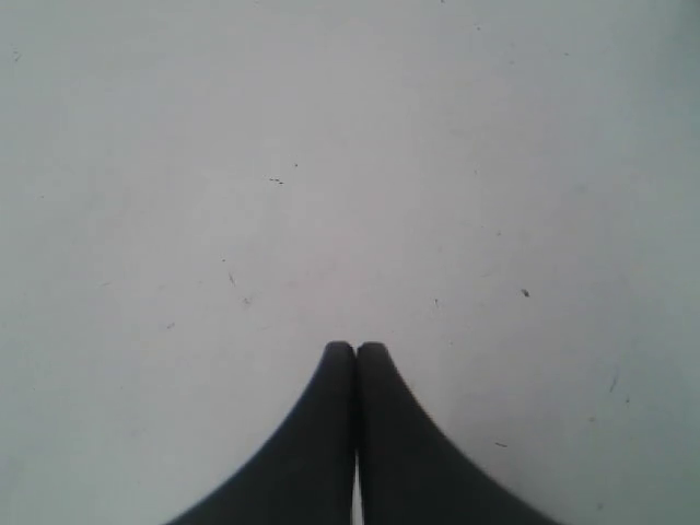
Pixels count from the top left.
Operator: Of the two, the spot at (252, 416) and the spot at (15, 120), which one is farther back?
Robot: the spot at (15, 120)
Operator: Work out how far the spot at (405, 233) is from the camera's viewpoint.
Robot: 0.275 m
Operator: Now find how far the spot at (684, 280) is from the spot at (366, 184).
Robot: 0.159 m
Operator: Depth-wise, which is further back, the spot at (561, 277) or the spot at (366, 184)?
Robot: the spot at (366, 184)
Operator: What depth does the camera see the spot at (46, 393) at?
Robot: 0.237 m
